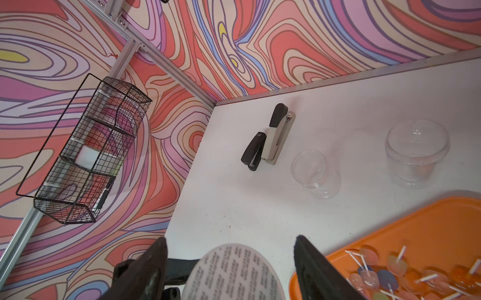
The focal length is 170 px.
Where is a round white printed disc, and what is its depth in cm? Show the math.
Position in the image: (231, 272)
Opposite edges: (191, 271), (275, 271)
Span in pixels = 275 - 191 = 84 px
True span ≈ 4.4 cm
Depth = focal length * true span / span in pixels = 170 * 4.4 / 84 = 8.9 cm
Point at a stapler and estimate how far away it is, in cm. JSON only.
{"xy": [270, 137], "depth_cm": 45.0}
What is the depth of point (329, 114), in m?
0.417
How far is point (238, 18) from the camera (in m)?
0.430
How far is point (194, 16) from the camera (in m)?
0.471
